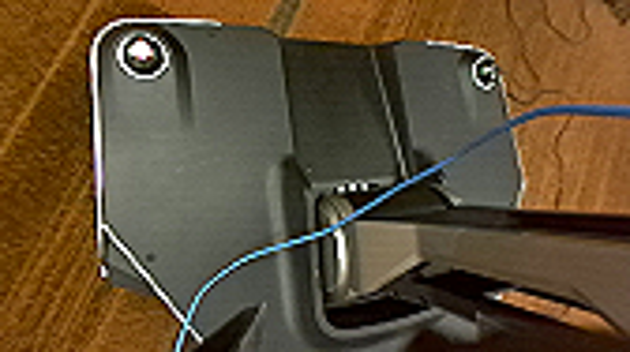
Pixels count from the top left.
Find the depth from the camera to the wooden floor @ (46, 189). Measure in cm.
The depth is 59.4cm.

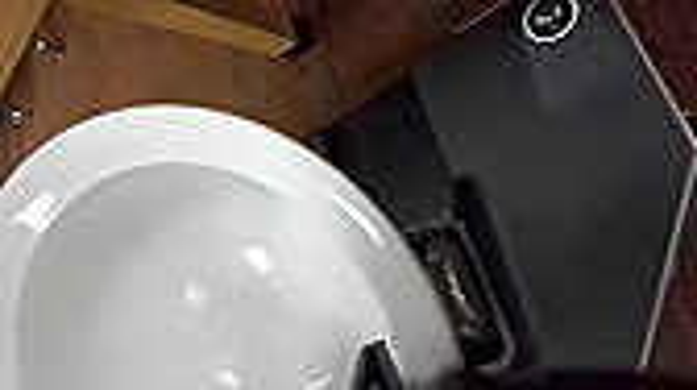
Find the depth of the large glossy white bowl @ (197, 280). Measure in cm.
The depth is 16.9cm.

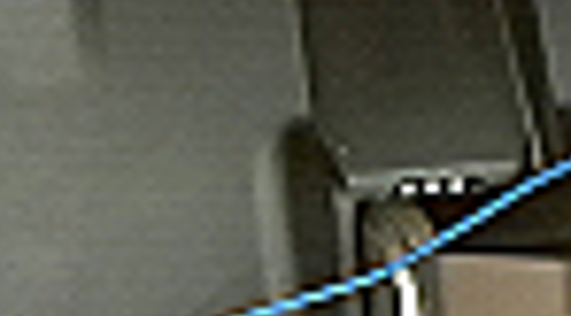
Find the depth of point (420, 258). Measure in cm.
The depth is 36.7cm.

